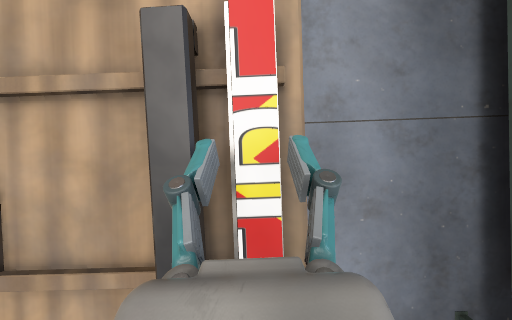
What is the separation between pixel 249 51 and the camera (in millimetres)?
162

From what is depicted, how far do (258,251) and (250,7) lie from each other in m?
0.21

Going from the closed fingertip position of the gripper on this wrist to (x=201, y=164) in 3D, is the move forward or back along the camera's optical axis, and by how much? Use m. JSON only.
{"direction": "back", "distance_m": 0.022}

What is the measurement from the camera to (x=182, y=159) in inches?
6.15

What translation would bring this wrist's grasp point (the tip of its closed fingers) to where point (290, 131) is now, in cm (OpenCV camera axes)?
(3.6, -2.8, 4.8)

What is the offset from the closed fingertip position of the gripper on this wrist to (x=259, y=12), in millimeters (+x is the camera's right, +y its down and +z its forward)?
(5, -127, 25)

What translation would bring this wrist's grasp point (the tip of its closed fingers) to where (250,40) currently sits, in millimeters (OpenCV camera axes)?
(-2, -103, 25)

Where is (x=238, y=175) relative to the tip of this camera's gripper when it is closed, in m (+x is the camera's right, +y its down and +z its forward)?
(-0.013, 0.014, 0.027)

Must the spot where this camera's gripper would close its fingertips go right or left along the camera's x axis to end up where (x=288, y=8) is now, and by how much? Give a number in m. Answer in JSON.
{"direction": "right", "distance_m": 0.034}

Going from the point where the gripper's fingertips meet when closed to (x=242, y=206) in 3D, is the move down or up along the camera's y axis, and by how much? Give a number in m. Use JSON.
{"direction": "down", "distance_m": 0.041}

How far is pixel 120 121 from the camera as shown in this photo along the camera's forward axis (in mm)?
186

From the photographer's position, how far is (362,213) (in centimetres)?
104.4

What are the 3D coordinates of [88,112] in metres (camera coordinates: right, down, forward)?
(-0.167, -0.047, 0.187)

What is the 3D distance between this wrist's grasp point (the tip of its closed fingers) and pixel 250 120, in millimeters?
43

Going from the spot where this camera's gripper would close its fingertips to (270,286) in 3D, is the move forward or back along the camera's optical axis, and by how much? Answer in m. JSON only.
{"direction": "back", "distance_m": 0.087}

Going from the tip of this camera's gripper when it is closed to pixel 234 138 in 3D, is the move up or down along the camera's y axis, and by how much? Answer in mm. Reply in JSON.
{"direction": "up", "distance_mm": 19}

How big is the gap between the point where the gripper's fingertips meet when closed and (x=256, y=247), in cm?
8.2

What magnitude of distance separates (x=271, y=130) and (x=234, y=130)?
3.2 centimetres

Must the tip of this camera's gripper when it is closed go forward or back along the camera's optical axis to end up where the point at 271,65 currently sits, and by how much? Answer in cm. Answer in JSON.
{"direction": "forward", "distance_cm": 2.6}

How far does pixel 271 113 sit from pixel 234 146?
0.141 feet
